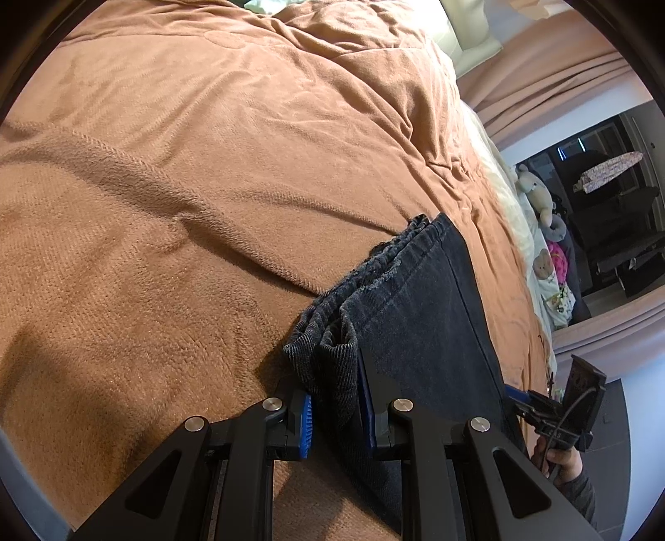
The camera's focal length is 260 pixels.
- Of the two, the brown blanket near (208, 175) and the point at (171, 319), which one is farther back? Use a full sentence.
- Of the brown blanket near (208, 175) and the point at (171, 319), the more remote from the camera is the brown blanket near (208, 175).
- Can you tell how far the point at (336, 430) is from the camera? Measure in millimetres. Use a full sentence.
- In camera coordinates, the point at (336, 430) has a depth of 100 mm.
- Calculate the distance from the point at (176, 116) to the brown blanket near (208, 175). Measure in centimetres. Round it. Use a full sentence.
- The actual distance between the point at (176, 116) and the brown blanket near (208, 175) is close to 5 cm.
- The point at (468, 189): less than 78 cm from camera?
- Yes.
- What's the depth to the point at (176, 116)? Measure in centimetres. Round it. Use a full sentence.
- The point at (176, 116) appears at a camera distance of 10 cm.
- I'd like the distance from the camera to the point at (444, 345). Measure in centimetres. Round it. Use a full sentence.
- From the viewpoint of this photo, the point at (444, 345) is 18 cm away.
